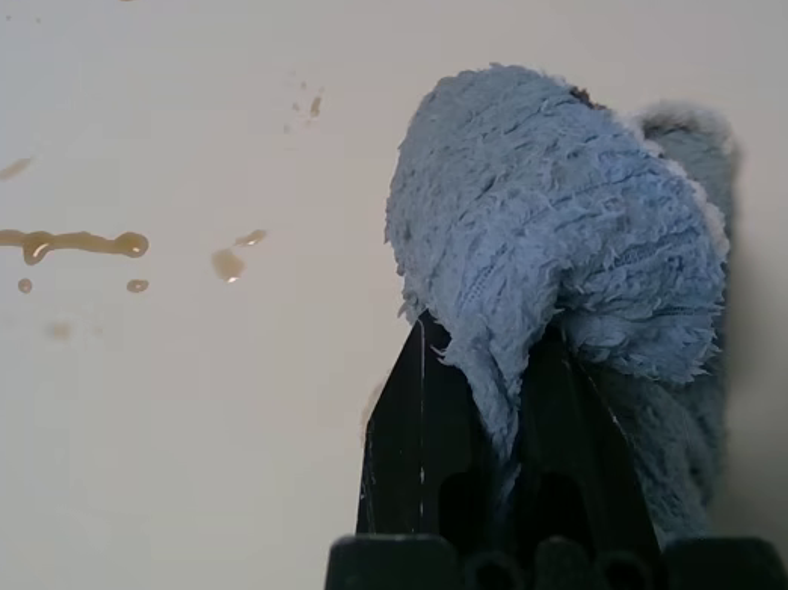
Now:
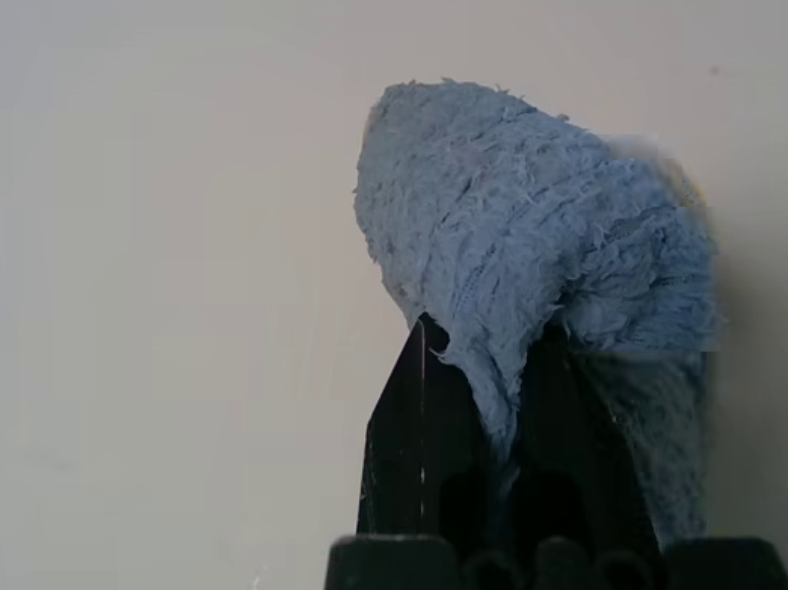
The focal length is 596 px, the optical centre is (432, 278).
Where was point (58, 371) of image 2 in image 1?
[258, 436]
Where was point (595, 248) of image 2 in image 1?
moved
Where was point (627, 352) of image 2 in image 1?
moved
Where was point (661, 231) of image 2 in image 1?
moved
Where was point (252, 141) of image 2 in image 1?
hidden
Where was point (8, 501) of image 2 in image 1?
out of view
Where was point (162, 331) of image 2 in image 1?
hidden
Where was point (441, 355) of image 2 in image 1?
on the gripper
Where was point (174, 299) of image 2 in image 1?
hidden
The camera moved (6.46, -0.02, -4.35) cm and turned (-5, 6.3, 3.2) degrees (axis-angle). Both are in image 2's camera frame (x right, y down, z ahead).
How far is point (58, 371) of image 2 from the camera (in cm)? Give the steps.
Match in image 1: (258, 436)
Lens distortion: small
Corrected for the turn = (258, 436) rotated by (5, -6.3, -3.2) degrees = (197, 398)
Shift in x = 197 - 58 = 139 px
Pixels from centre = 197 - 432 = -235 px
Depth = (focal length · move right - pixels from centre · move ahead) / shift = (596 · 6.46 - (-235) · (-4.35)) / 139 = (3850.16 - 1022.25) / 139 = 2827.91 / 139 = 20.3 cm
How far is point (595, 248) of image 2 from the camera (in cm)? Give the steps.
Match in image 1: it moved, so can't triangulate
Depth ≈ 9.7 cm
